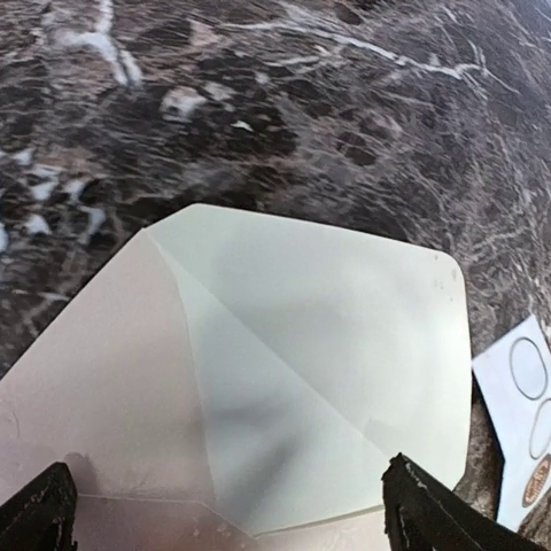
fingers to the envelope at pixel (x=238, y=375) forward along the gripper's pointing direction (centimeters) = 3
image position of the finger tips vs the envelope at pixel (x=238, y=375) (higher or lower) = lower
